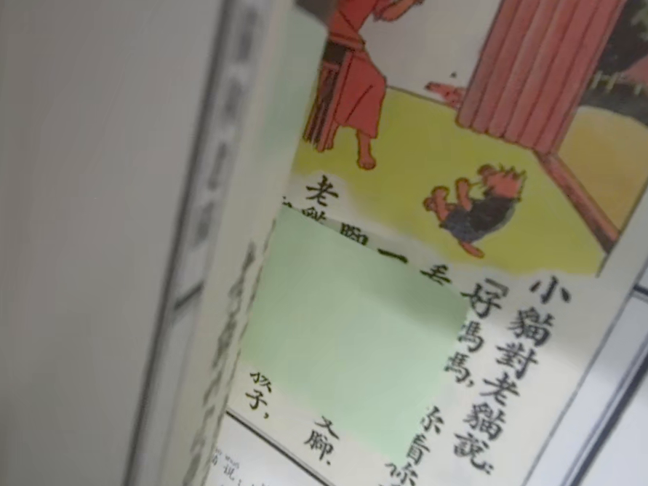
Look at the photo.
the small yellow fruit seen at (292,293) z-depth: No small yellow fruit in view
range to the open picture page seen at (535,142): 12.2 centimeters
